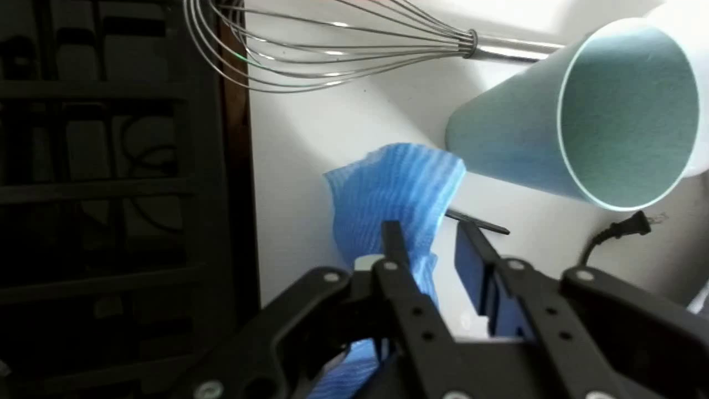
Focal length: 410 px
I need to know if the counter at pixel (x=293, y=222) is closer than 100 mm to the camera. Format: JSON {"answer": false}
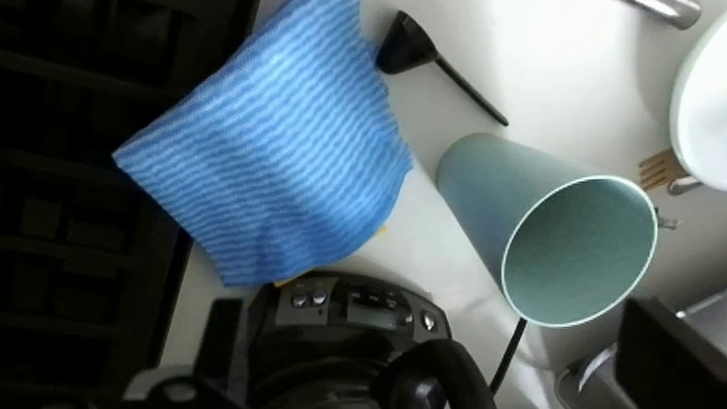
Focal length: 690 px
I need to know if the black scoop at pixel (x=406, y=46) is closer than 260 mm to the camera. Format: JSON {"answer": false}
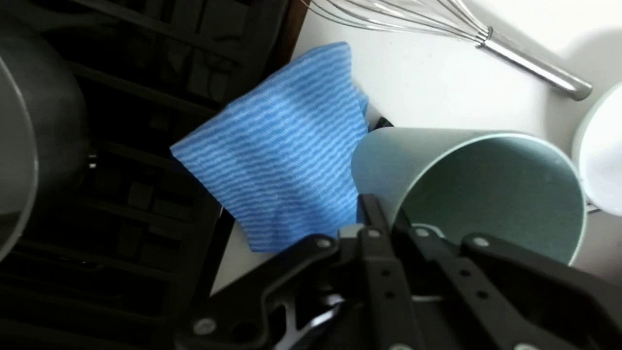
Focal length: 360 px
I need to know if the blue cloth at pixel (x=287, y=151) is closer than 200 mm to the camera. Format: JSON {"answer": false}
